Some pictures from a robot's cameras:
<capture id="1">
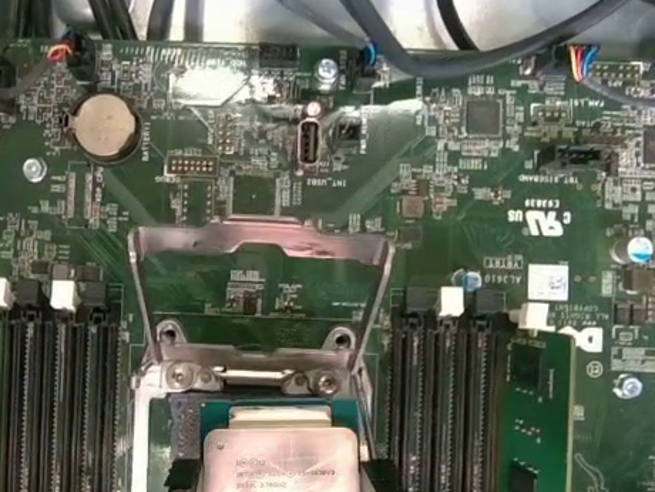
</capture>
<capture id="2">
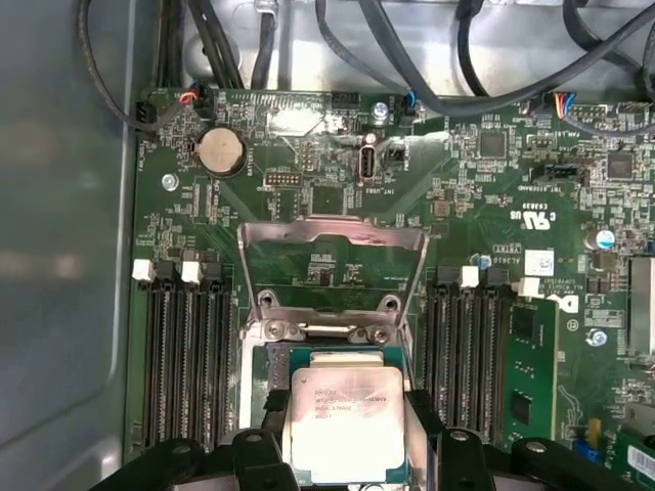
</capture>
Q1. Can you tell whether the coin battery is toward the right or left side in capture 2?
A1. Left

